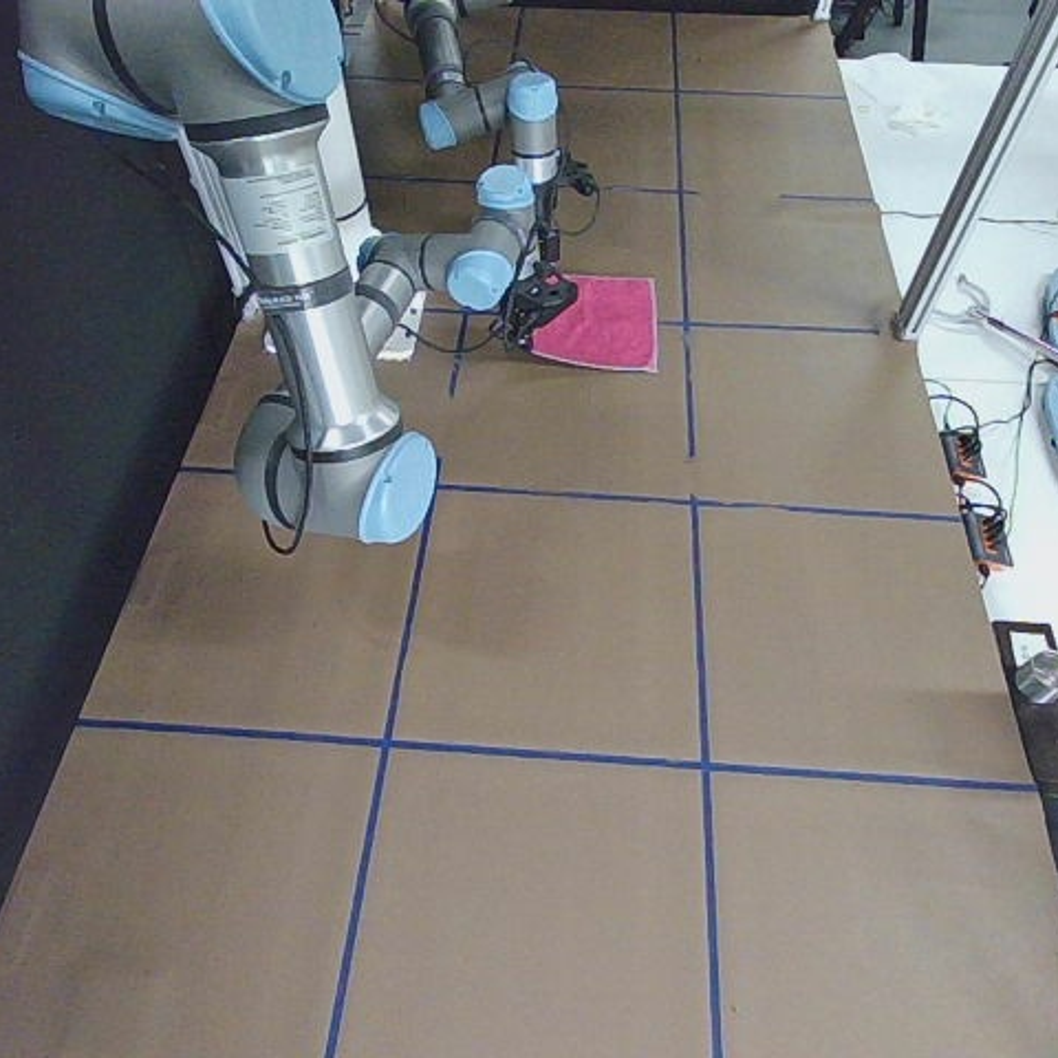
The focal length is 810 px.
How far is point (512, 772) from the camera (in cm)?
100.1
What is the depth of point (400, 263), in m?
1.082
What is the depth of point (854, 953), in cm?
88.8
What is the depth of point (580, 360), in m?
1.403
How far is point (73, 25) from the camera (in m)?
0.618
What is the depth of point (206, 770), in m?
1.003
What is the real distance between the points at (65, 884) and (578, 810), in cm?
59.3
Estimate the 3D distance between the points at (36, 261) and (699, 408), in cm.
95.7
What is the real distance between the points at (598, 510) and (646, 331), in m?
0.400
